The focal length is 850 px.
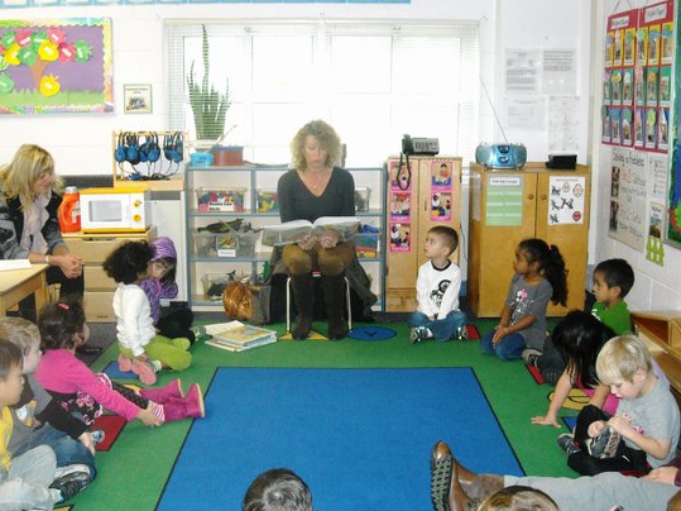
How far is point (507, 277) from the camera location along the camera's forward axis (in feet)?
20.3

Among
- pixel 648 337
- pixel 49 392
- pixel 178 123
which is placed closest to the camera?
pixel 49 392

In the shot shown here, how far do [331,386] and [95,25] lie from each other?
3.63 meters

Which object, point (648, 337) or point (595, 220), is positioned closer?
point (648, 337)

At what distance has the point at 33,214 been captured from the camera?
17.7 ft

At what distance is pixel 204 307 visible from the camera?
6.56 m

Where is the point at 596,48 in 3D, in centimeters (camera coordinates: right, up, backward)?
(196, 158, -645)

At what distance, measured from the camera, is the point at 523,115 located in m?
6.69

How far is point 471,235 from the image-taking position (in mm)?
6548

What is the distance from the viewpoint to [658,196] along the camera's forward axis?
524 centimetres

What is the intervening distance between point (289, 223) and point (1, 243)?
6.12 ft

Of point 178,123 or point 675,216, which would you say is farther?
point 178,123

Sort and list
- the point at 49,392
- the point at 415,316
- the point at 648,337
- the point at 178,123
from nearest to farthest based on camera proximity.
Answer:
the point at 49,392 → the point at 648,337 → the point at 415,316 → the point at 178,123

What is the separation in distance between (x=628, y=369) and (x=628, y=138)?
284 cm

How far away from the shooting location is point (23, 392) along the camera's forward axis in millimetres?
3521

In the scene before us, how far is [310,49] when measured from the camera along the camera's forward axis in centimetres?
677

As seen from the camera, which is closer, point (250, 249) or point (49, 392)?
point (49, 392)

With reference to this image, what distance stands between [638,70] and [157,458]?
3891mm

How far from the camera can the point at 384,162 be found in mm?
6504

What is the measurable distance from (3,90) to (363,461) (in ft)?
15.0

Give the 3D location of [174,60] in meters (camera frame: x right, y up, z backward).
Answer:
(-1.32, 1.55, -6.74)

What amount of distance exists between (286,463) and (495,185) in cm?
308

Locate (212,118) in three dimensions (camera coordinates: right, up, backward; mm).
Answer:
(-1023, 1099, -6784)
